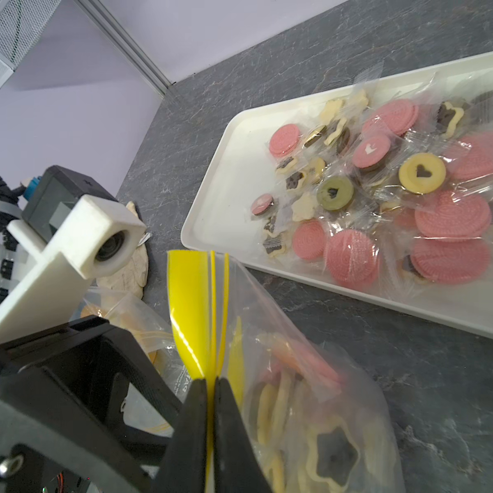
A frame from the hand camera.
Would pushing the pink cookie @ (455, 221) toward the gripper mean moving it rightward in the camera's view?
no
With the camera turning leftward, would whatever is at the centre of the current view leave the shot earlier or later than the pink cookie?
later
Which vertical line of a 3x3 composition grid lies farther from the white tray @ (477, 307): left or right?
left
